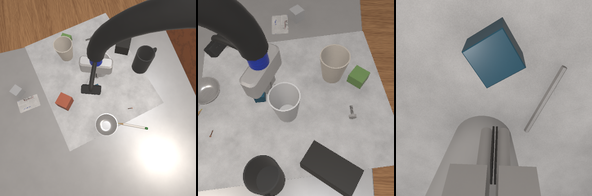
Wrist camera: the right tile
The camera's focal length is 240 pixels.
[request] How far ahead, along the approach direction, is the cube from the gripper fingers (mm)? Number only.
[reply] 28
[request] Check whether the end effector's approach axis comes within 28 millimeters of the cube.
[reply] No.
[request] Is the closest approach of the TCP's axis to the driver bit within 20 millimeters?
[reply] No.
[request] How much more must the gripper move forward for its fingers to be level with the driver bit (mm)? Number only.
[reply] 54
